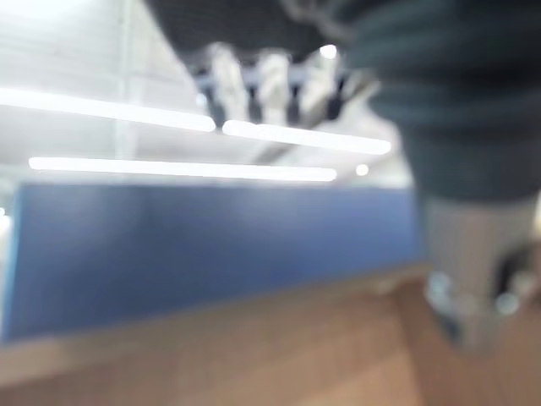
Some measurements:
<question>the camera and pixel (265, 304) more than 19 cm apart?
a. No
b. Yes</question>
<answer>a</answer>
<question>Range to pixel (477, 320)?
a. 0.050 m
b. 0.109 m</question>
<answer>b</answer>
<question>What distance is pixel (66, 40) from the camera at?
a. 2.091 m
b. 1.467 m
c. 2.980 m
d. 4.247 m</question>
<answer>b</answer>
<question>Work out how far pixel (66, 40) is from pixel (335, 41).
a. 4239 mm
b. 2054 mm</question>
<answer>b</answer>
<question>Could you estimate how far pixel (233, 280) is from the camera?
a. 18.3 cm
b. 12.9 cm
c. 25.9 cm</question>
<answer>b</answer>
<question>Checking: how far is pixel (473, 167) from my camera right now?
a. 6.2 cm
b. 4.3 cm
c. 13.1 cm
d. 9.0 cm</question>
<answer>a</answer>
